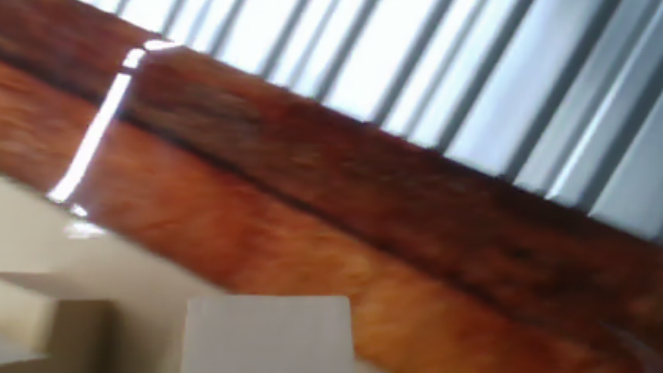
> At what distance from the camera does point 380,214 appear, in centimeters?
41.5
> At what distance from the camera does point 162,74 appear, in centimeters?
46.7
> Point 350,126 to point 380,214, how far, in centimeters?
5.6
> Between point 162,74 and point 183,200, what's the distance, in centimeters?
8.6
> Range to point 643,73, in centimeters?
38.6
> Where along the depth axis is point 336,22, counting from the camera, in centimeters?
43.8
